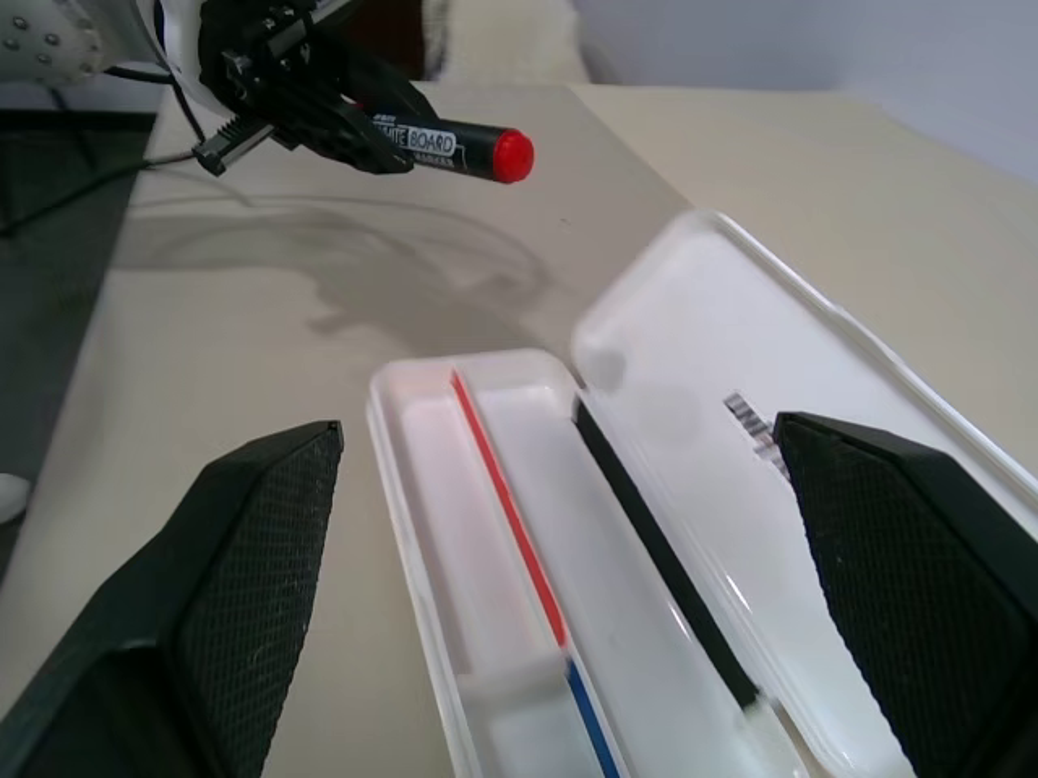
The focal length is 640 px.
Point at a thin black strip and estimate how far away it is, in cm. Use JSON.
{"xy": [743, 689], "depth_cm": 18.9}
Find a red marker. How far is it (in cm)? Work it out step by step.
Pixel: (471, 149)
Endpoints: (449, 169), (455, 122)
Size in the image = sqrt((455 - 449)^2 + (169 - 122)^2) = 47 px
True size: about 1.7 cm
Depth = focal length * true size / size in the image = 640 * 1.7 / 47 = 23.1 cm
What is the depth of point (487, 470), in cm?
25.0
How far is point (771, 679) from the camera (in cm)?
18.7
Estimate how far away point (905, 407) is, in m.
0.189
